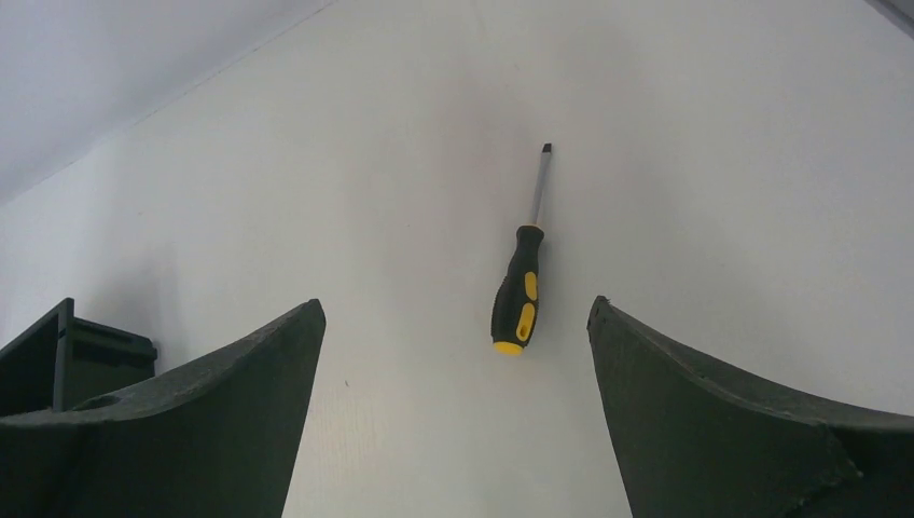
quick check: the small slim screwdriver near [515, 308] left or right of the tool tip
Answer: Right, that's it.
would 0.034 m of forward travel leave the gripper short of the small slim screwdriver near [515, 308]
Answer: yes
